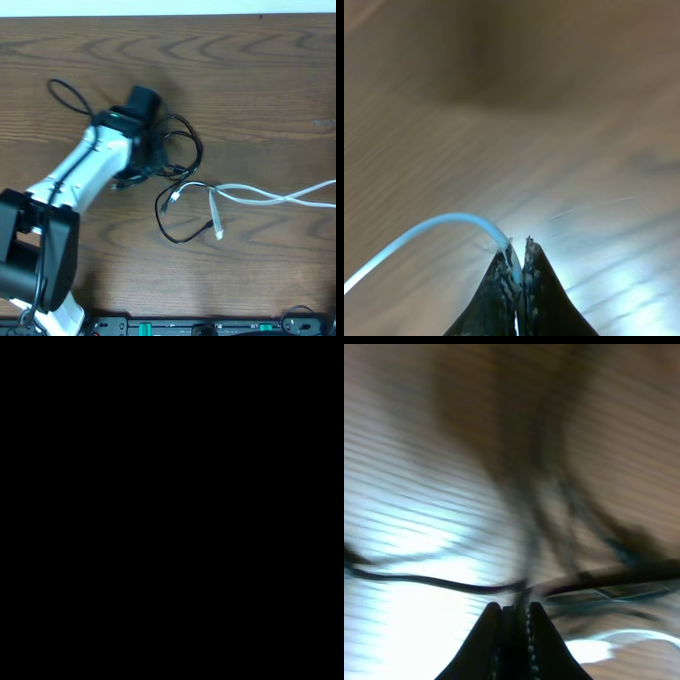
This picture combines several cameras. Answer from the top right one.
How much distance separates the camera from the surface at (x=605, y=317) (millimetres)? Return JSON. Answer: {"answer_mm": 217}
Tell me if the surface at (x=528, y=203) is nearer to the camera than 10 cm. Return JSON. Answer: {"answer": false}
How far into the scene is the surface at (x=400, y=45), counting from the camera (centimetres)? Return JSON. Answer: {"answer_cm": 21}
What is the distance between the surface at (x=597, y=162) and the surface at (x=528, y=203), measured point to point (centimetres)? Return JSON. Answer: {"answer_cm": 5}
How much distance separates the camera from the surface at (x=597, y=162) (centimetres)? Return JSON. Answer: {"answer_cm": 20}
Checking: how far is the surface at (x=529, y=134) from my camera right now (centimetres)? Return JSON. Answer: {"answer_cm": 21}
